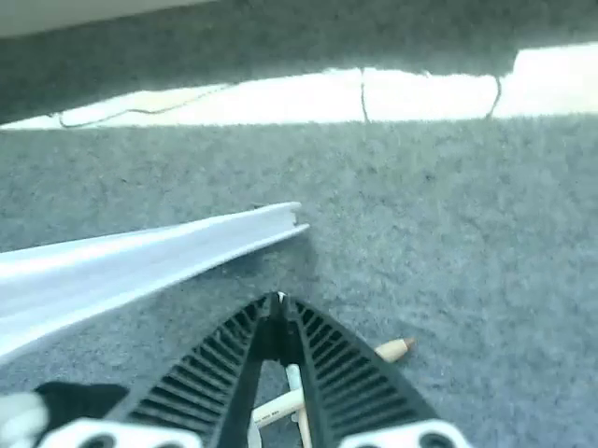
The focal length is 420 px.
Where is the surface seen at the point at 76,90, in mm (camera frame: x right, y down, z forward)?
(-240, -138, 434)

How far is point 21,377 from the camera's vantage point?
0.322 m

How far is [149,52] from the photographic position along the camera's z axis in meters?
0.420

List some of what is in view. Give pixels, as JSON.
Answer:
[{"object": "pouch", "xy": [140, 260]}]

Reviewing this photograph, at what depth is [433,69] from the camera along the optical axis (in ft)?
1.013

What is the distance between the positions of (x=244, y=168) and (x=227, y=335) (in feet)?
0.776

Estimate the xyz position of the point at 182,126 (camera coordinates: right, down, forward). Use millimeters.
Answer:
(-110, -85, 366)

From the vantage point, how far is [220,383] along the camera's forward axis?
0.091 metres

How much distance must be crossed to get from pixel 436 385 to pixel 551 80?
0.208 m

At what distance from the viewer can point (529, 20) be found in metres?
0.299

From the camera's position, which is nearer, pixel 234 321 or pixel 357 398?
pixel 357 398

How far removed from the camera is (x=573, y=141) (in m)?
0.257

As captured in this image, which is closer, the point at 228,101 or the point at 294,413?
the point at 294,413

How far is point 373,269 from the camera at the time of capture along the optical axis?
0.268 metres

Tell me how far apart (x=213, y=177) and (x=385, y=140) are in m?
0.137

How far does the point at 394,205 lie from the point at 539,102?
0.114m

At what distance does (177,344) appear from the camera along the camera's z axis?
0.291 m

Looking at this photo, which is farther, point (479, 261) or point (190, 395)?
point (479, 261)
